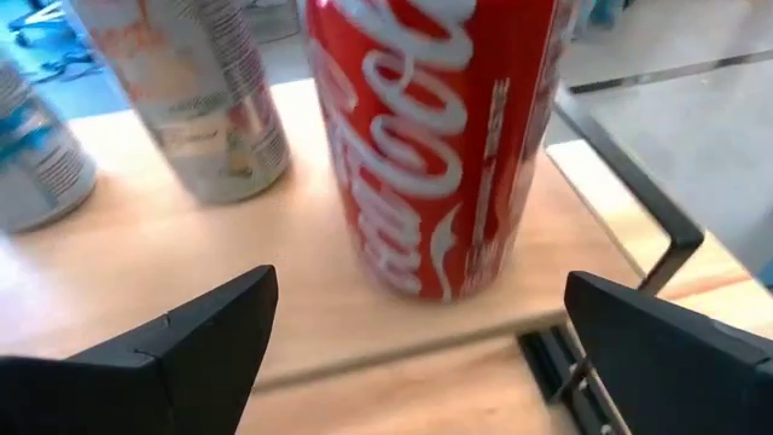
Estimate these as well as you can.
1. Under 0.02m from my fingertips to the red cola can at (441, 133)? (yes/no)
no
